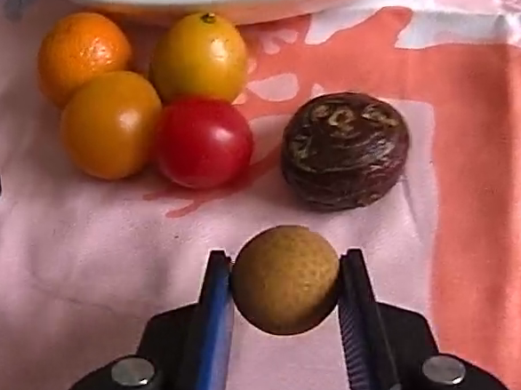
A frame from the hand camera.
Question: Split the photo with one vertical cut so the red tomato at [205, 137] and the small brown fruit at [284, 269] land in different parts: is the small brown fruit at [284, 269] in the left or right part?
a: left
b: right
Answer: b: right

Question: If the image were rotated 180 degrees in its own plane, which side of the small brown fruit at [284, 269] would the red tomato at [205, 137] be on, left or right?
a: right
b: left
Answer: a: right

